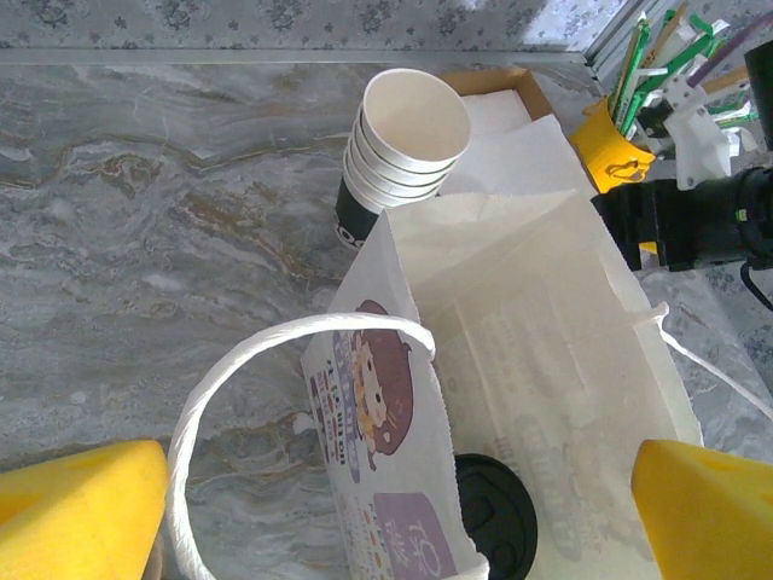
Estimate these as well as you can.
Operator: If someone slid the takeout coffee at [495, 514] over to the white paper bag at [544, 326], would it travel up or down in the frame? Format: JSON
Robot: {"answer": "up"}
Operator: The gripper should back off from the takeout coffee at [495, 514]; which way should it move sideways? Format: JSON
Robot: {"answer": "left"}
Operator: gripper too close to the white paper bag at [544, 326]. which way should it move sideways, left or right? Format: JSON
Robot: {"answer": "left"}
